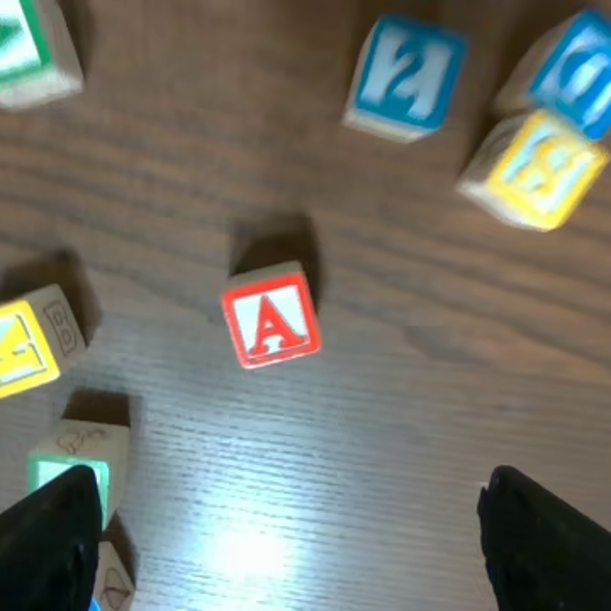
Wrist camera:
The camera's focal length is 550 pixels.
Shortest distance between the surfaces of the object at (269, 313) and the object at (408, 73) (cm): 5.1
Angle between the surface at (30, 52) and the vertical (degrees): 87
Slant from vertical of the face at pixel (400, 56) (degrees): 88
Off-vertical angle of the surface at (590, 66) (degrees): 89
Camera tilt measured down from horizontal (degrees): 78
